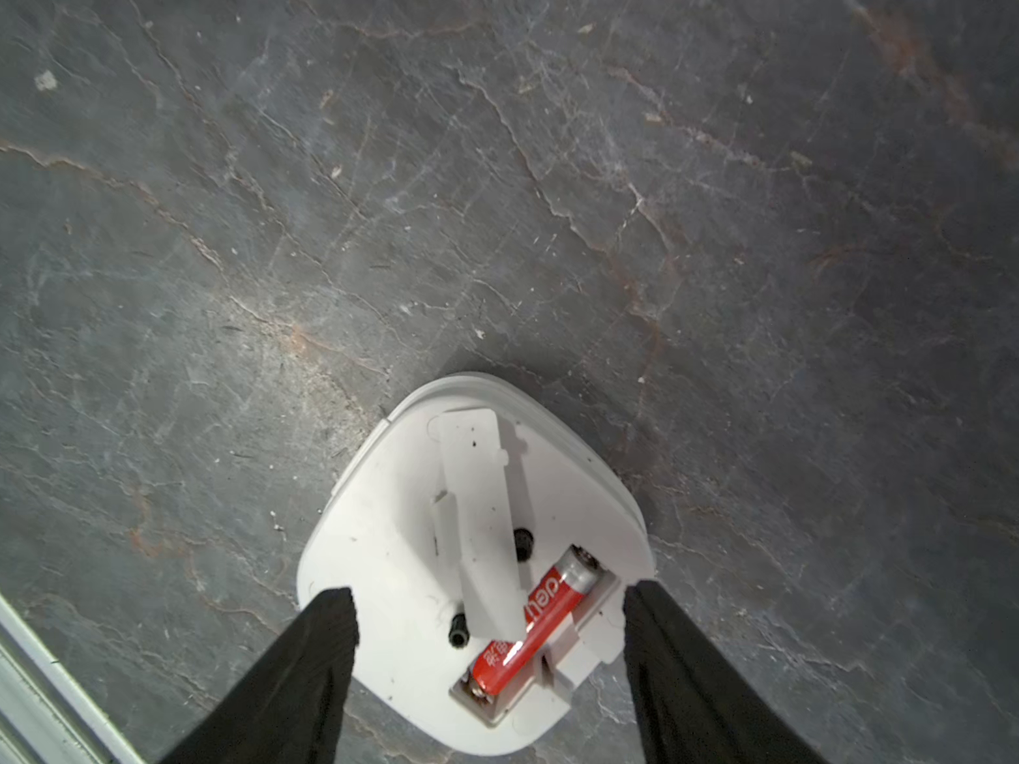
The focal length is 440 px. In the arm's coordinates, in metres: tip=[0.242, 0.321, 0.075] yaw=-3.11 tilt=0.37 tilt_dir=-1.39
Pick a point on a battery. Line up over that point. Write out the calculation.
Battery: pixel (573, 575)
Where the gripper would land: (495, 569)
Error right in the picture ≈ 0.021 m
Error up in the picture ≈ -0.005 m
Picture right, in the arm's axes = (cos(yaw), sin(yaw)) = (cos(-3.11), sin(-3.11)) = (-1.000, -0.032)
Picture up, in the arm's axes = (-sin(yaw), cos(yaw)) = (0.032, -1.000)
Move = error right × picture right + error up × picture up = 0.021 × (-1.000, -0.032) + (-0.005) × (0.032, -1.000) = (-0.021, 0.004) m
Target = tip + move = (0.242, 0.321) + (-0.021, 0.004) = (0.221, 0.325) m
Length of the move = √((-0.021)² + 0.004²) = 0.021 m
Already lined up (within 0.02 m)? 0.021 ≥ 0.02, so no
